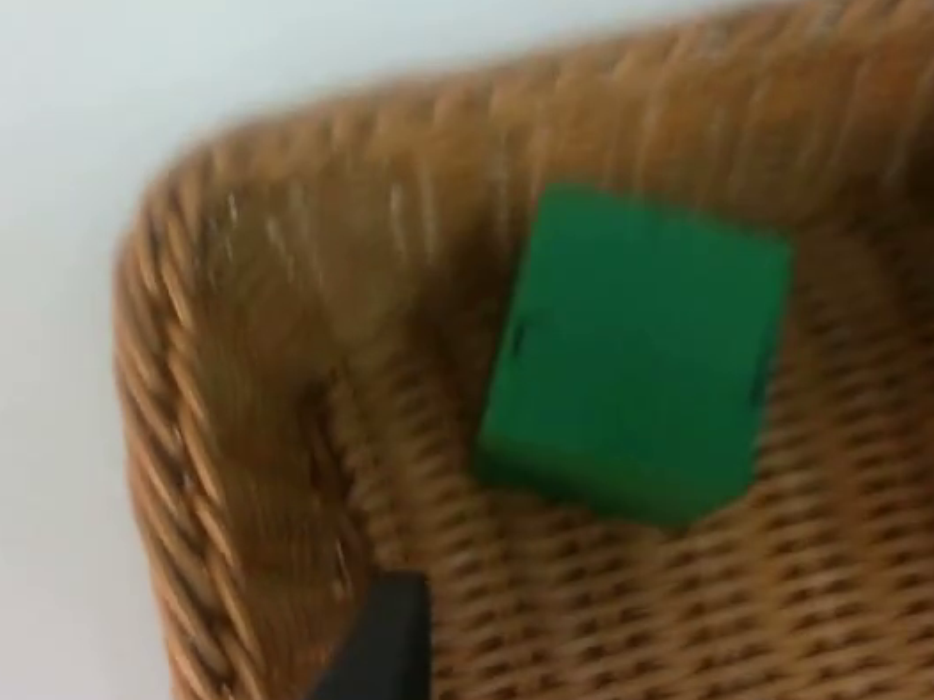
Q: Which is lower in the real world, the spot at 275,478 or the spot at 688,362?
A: It's the spot at 275,478.
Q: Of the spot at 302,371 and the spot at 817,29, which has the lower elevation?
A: The spot at 302,371 is lower.
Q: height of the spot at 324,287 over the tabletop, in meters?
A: Its height is 0.029 metres.
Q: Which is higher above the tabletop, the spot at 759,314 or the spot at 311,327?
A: The spot at 759,314 is higher.
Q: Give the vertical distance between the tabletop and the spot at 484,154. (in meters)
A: Its height is 0.055 metres.
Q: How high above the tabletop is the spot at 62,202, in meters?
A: It's 0.000 metres up.
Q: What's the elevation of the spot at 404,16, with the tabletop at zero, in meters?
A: It's 0.000 metres up.
